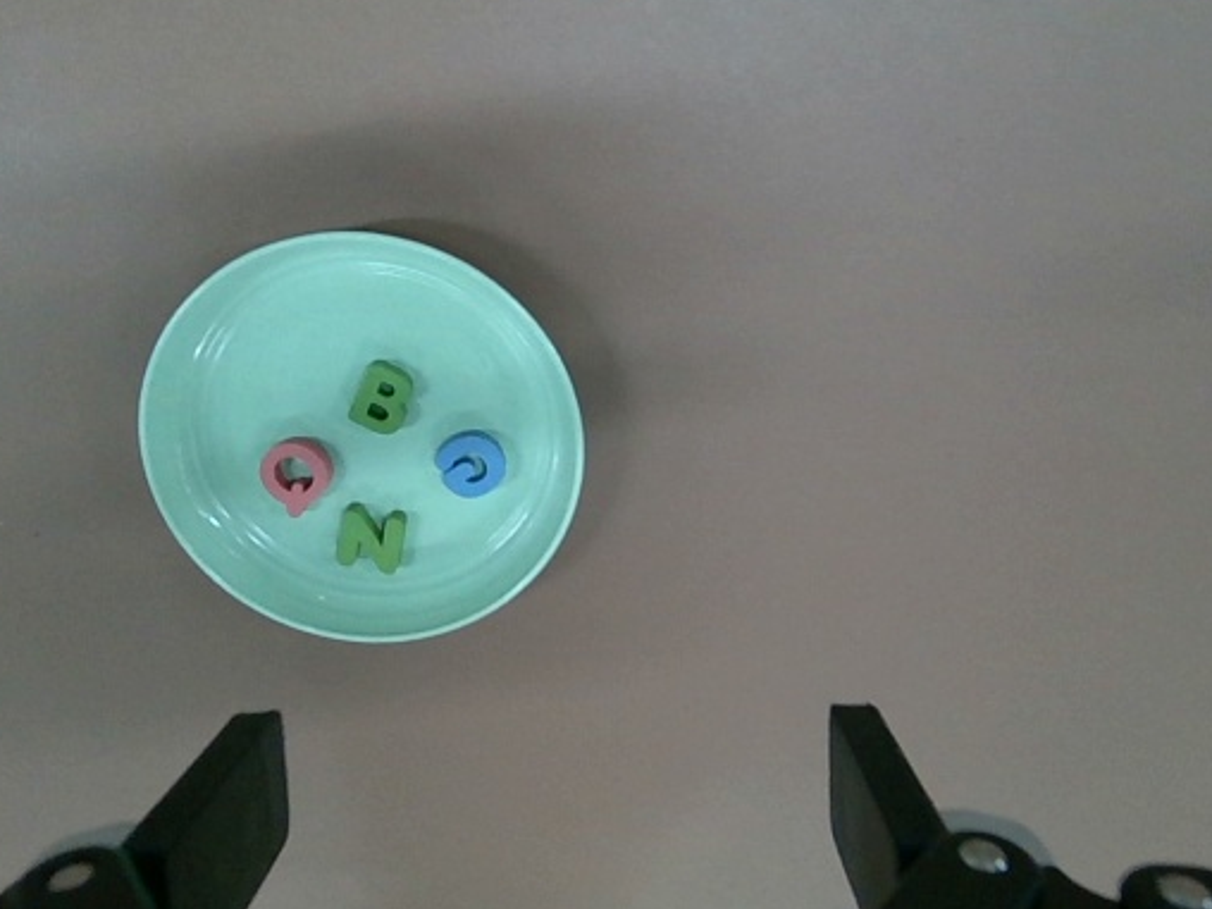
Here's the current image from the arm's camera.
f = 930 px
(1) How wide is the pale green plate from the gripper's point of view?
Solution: About 19.7cm across.
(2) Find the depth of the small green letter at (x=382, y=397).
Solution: It's about 42.2cm away.
